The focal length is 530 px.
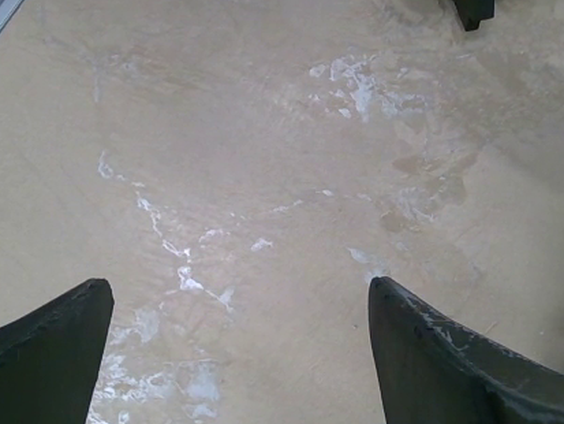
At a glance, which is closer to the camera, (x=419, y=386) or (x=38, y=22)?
(x=419, y=386)

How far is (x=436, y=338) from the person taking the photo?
0.098 metres

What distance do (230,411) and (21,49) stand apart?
0.262 meters

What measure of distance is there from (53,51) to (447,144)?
0.260 metres

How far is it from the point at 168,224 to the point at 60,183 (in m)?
0.072

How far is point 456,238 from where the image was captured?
32.9 cm

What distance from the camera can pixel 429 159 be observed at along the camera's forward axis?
1.101ft

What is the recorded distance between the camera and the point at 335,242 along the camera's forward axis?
12.83 inches

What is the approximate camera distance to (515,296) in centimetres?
32.5

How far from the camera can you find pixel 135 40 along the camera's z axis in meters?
0.340

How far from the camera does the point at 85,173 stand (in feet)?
1.069

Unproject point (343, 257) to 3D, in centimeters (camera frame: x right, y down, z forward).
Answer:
(3.7, 2.8, 32.5)

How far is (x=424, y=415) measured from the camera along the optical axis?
10.0cm

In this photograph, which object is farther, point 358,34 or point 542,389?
point 358,34

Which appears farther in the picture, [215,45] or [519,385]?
[215,45]

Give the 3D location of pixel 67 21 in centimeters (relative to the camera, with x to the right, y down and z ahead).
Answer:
(-14.1, -12.5, 34.0)

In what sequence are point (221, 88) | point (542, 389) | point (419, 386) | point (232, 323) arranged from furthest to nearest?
1. point (221, 88)
2. point (232, 323)
3. point (419, 386)
4. point (542, 389)

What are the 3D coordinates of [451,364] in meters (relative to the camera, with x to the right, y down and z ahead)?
(0.027, 0.025, 0.087)

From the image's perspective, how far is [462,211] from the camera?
1.088 feet

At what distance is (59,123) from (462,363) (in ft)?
1.007

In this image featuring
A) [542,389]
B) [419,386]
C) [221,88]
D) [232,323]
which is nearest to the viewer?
[542,389]

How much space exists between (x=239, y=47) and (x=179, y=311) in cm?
17.1

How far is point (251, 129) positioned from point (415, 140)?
10.4 centimetres
